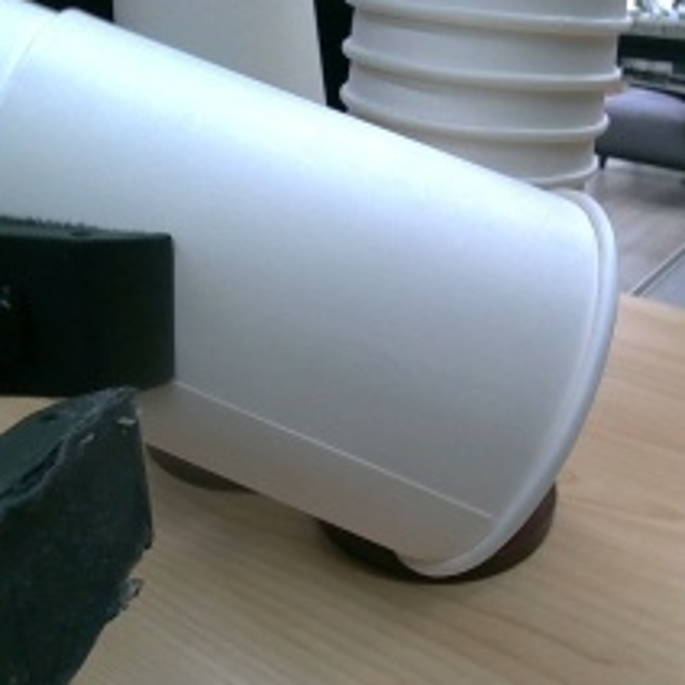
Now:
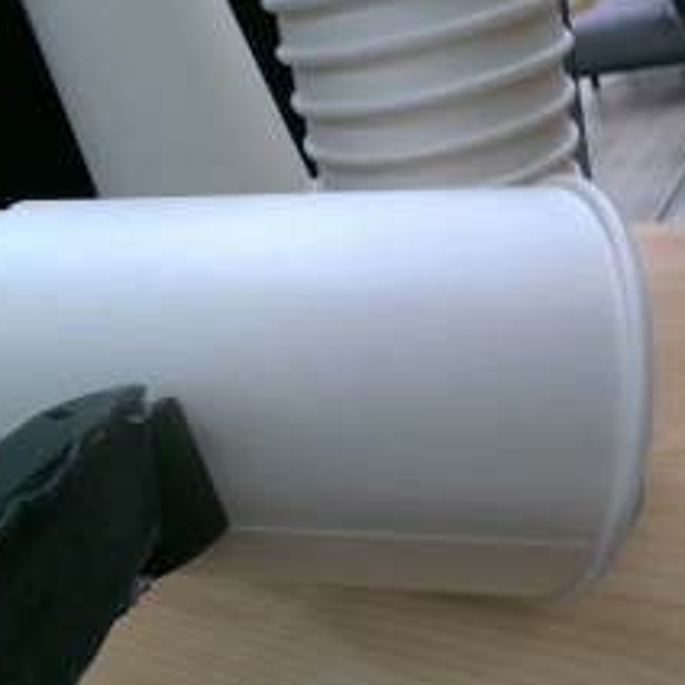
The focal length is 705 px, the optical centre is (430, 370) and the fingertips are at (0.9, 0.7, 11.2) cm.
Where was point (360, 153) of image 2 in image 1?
[393, 109]
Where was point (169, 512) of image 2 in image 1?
[128, 341]
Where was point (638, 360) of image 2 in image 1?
[590, 363]
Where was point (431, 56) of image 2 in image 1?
[490, 39]
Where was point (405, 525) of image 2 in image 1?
[345, 437]
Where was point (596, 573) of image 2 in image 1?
[486, 549]
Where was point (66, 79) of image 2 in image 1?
out of view
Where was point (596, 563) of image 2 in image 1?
[490, 536]
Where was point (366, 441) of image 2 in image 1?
[335, 340]
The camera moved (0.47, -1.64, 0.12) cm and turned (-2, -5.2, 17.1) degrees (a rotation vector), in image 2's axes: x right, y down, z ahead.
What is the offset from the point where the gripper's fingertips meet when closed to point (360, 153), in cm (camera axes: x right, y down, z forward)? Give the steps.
Same point in image 1: (393, 109)
Lens distortion: small
Without the rotation = (393, 109) rotated by (2, 5.2, -17.1) degrees = (377, 96)
Parallax in y = 96 − 153 = -57 px
Pixels from centre = 96 − 370 = -274 px
Depth = (focal length × move down − pixels from centre × move ahead) / parallax = (705 × (-1.64) − (-274) × 0.12) / (-57) = (-1156.2 − (-32.88)) / (-57) = -1123.32 / (-57) = 19.7 cm
Right of the camera = (x − centre x) × depth / focal length = (360 − 430) × 19.7 / 705 = -2.0 cm
Down from the camera = (y − centre y) × depth / focal length = (153 − 370) × 19.7 / 705 = -6.1 cm
From the fingertips = (right, down, depth) − fingertips = (-2.0, -6.1, 19.7) − (0.9, 0.7, 11.2) = (-2.9, -6.8, 8.5) cm
Between the fingers? no
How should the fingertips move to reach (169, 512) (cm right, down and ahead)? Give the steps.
Same point in image 1: (128, 341)
Lens distortion: small
Without the rotation = (128, 341) rotated by (2, 5.2, -17.1) degrees = (201, 396)
Parallax in y = 396 − 512 = -116 px
Pixels from centre = 396 − 370 = 26 px
Depth = (focal length × move down − pixels from centre × move ahead) / parallax = (705 × (-1.64) − 26 × 0.12) / (-116) = (-1156.2 − 3.12) / (-116) = -1159.32 / (-116) = 10.0 cm
Right of the camera = (x − centre x) × depth / focal length = (169 − 430) × 10.0 / 705 = -3.7 cm
Down from the camera = (y − centre y) × depth / focal length = (512 − 370) × 10.0 / 705 = 2.0 cm
From the fingertips = (right, down, depth) − fingertips = (-3.7, 2.0, 10.0) − (0.9, 0.7, 11.2) = (-4.6, 1.3, -1.2) cm
Between the fingers? maybe
